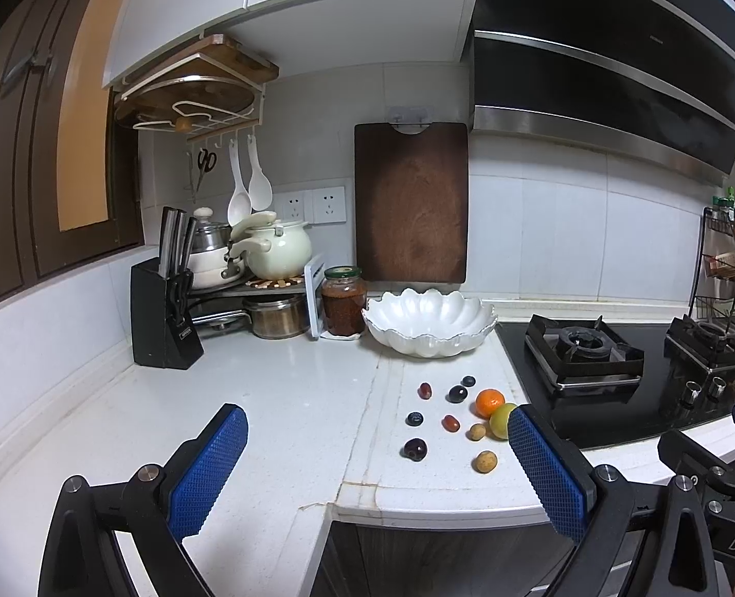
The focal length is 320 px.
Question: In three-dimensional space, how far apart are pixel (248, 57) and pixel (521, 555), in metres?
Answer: ~0.980 metres.

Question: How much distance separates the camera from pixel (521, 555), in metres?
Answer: ~0.307 metres.

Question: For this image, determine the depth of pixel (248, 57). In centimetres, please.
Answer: ~45.7 centimetres.

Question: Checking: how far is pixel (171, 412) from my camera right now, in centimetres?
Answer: ~44.0 centimetres.

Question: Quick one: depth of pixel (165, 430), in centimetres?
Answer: ~39.4 centimetres.

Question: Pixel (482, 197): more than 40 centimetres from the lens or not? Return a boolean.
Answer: True

